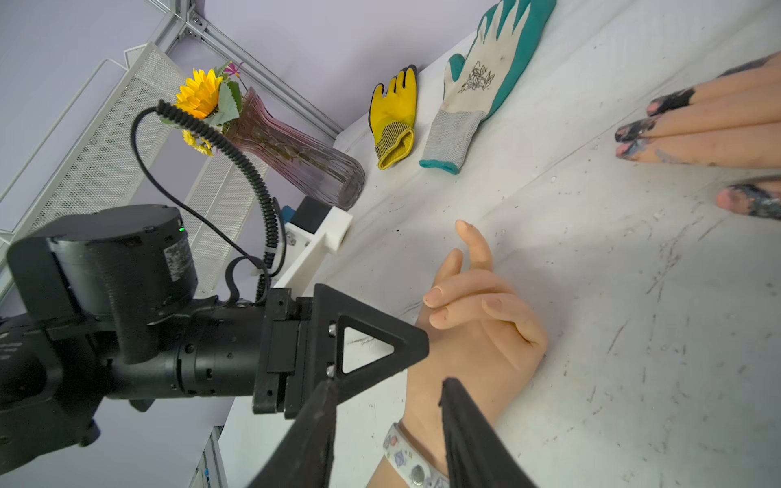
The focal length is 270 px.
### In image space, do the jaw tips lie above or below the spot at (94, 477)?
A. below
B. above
B.

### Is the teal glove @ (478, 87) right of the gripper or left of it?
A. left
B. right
B.

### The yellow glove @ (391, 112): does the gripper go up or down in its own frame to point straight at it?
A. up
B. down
A.

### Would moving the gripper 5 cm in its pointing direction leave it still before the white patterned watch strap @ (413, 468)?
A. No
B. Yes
A.

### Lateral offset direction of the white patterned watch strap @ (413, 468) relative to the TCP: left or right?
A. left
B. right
B.

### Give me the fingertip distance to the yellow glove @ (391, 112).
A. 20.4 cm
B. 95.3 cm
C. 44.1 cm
C.

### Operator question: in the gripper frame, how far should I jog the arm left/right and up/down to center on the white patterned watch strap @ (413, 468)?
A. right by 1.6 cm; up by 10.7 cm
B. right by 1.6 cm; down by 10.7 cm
B.

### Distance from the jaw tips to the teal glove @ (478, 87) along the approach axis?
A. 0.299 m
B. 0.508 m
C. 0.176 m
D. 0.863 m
A.

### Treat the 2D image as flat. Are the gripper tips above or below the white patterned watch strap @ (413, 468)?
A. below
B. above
B.

